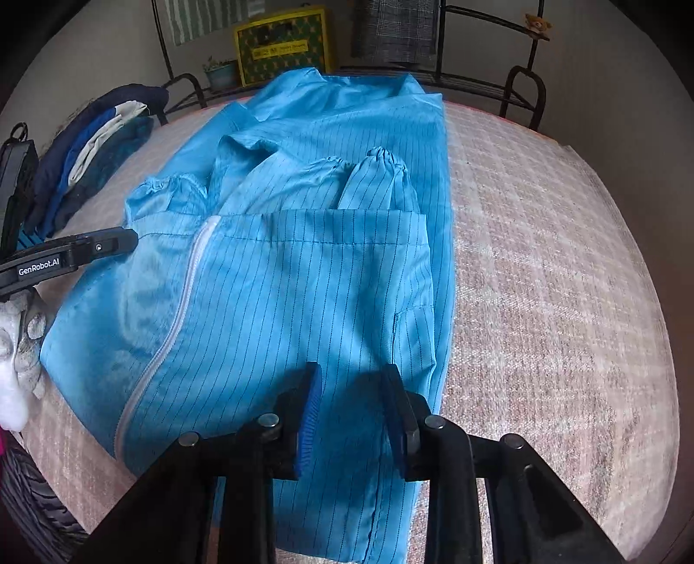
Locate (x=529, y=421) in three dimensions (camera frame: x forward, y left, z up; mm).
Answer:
(117, -104, -69)

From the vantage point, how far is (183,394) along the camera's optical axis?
113 mm

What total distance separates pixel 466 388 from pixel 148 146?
59.0cm

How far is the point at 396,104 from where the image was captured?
23.1 cm

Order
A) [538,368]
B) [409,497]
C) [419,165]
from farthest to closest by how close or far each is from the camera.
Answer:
[419,165] > [538,368] > [409,497]

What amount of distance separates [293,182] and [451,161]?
6.61 inches

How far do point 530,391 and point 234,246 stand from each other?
199mm

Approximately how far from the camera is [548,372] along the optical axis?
0.426ft

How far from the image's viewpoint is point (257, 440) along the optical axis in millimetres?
67

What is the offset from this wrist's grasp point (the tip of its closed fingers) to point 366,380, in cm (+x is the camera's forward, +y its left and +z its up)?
(-1.1, -0.7, 0.0)

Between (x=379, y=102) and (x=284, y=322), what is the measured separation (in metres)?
0.254

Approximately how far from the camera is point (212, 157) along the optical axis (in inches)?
9.00

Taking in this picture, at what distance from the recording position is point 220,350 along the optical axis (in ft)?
0.406

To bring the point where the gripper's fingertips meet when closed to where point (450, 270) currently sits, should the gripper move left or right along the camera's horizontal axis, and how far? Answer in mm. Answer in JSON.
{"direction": "right", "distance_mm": 56}

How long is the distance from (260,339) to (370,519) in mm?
99

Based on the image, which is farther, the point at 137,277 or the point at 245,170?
the point at 245,170

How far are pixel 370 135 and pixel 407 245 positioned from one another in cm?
14.0

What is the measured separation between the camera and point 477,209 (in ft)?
0.645

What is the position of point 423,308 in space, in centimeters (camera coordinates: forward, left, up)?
(12.9, -3.7, -0.4)

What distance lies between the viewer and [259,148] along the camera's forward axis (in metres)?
0.190

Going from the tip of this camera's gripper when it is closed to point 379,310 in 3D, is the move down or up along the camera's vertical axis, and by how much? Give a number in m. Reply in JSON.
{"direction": "up", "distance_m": 0.032}

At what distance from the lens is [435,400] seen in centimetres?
11.3

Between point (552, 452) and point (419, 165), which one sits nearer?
point (552, 452)

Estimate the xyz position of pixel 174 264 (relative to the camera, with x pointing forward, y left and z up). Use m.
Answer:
(0.146, 0.114, 0.024)

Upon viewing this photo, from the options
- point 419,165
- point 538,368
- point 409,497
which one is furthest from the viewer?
point 419,165

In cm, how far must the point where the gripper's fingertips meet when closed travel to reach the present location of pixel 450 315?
6.0

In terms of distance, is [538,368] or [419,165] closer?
[538,368]
